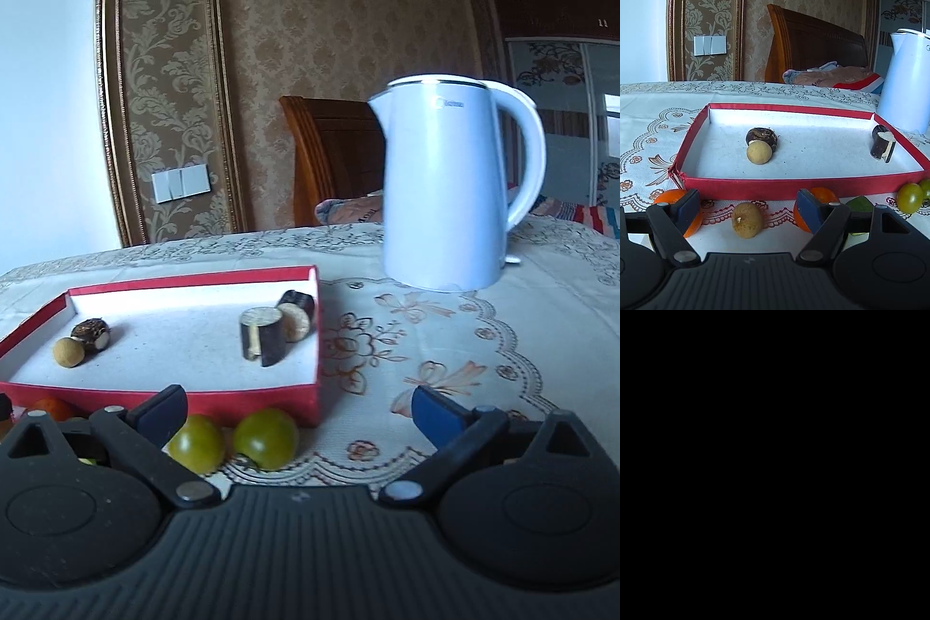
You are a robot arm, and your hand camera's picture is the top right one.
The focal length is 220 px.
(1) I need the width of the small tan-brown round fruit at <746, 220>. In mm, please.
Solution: 26 millimeters.
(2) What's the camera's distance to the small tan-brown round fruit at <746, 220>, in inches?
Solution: 6.3 inches.
